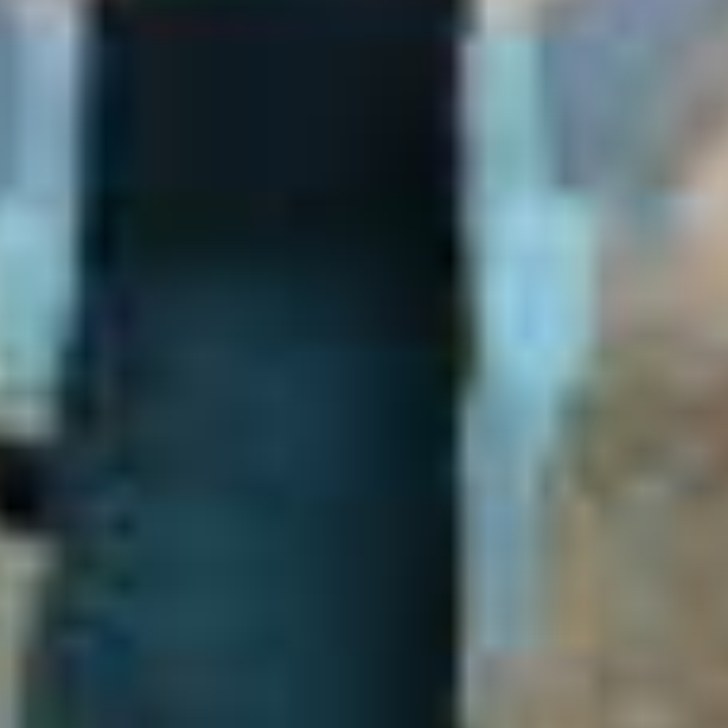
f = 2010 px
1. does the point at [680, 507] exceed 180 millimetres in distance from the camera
yep
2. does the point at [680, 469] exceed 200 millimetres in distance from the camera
yep
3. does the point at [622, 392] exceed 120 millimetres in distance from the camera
yep
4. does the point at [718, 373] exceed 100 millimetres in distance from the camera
yep
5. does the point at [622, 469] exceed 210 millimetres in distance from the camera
yep
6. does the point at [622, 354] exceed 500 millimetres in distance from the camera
nope
